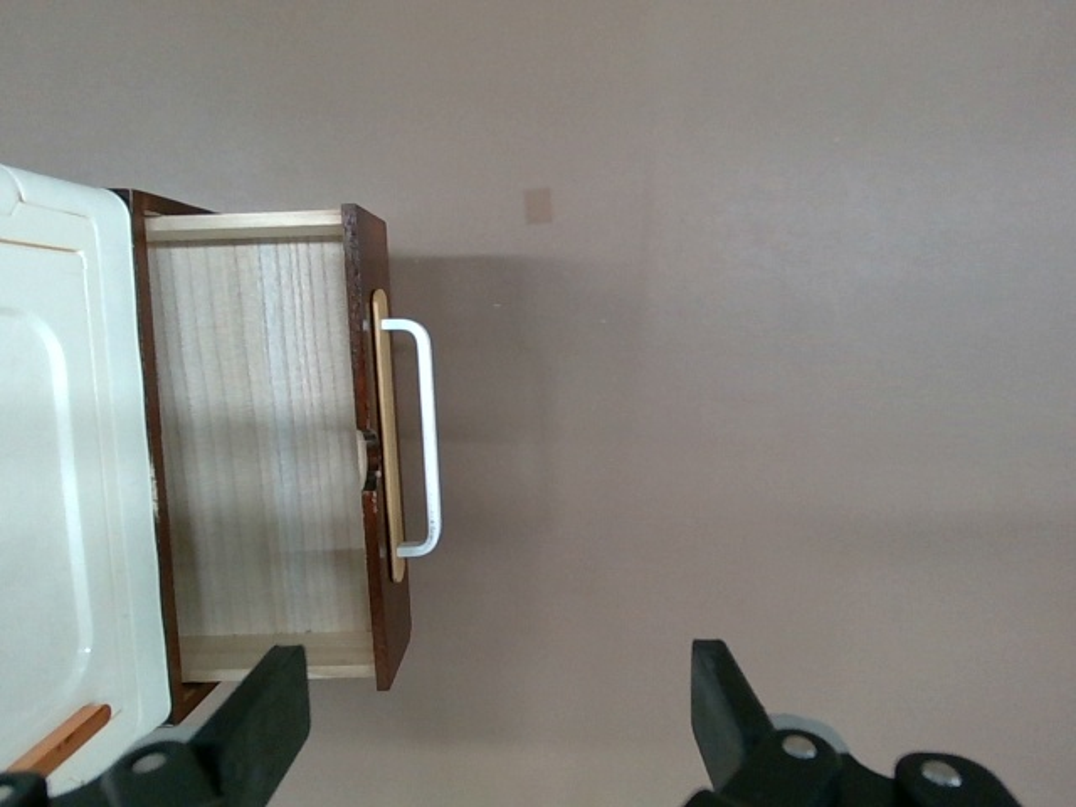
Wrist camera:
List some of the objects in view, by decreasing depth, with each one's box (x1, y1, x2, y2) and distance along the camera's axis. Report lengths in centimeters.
wooden drawer cabinet: [118, 190, 439, 720], 45.0 cm
wooden stick: [372, 289, 407, 583], 44.2 cm
wooden stick: [145, 208, 343, 244], 41.7 cm
white plastic tray: [0, 166, 170, 792], 35.4 cm
wooden stick: [8, 704, 111, 777], 33.5 cm

